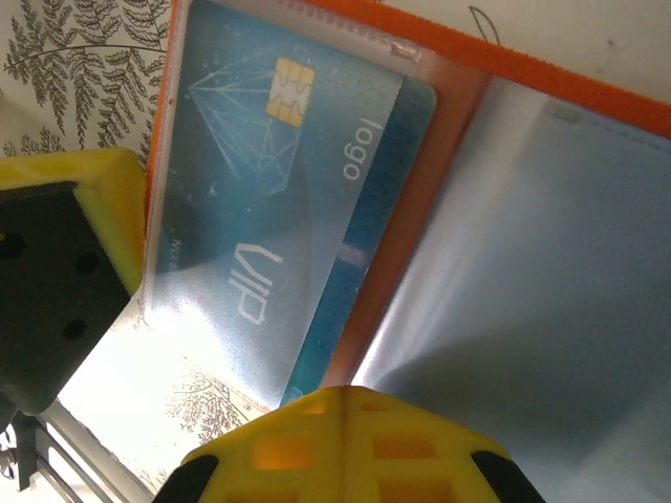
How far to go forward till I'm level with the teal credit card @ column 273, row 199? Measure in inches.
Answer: Close to 0.5 in.
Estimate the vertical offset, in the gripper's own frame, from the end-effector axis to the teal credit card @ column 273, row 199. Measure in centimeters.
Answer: Move the gripper 4.5 cm up.
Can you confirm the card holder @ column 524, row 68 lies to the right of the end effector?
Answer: yes
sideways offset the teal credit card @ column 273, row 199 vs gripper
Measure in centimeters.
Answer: Close to 1.5 cm left.
